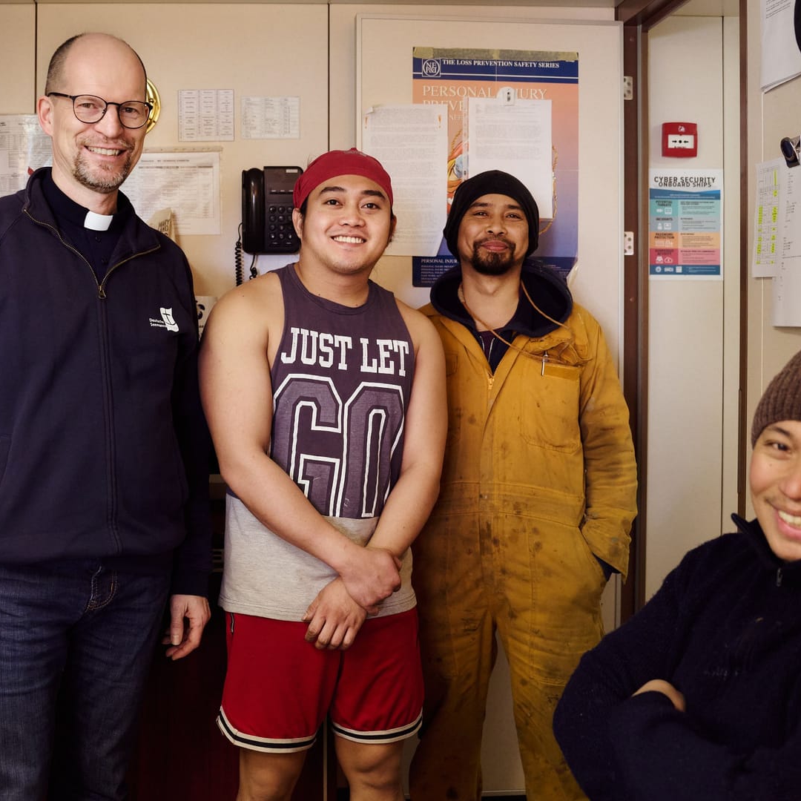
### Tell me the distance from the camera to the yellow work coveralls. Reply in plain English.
Close to 1.86 metres.

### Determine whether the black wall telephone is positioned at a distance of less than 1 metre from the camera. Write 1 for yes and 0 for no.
0

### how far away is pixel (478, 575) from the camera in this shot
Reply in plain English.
Its depth is about 1.87 metres.

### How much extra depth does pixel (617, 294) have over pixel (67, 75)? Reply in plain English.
Around 0.86 metres deeper.

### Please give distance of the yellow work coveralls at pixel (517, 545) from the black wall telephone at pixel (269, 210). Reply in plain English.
About 0.91 metres apart.

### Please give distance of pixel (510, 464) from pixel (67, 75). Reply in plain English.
That's roughly 1.03 metres.

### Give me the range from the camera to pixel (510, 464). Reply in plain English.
Its depth is about 1.87 metres.

